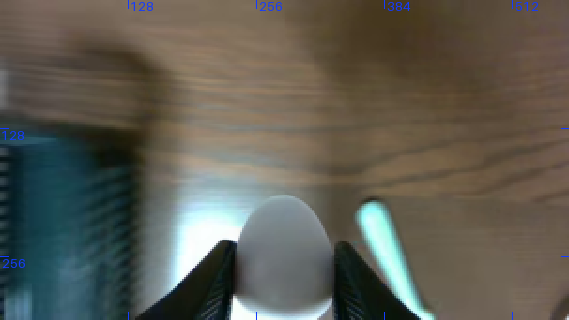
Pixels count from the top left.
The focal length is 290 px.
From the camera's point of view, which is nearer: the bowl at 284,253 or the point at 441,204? the bowl at 284,253
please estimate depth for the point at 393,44 about 22.9 cm
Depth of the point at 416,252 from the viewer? about 24.9 cm
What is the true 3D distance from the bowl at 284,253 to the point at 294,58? about 18.2 cm
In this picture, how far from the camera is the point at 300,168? about 24.3 cm
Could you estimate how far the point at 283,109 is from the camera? about 23.8 cm
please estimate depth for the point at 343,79 about 23.4 cm
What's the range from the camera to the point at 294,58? about 23.3 cm
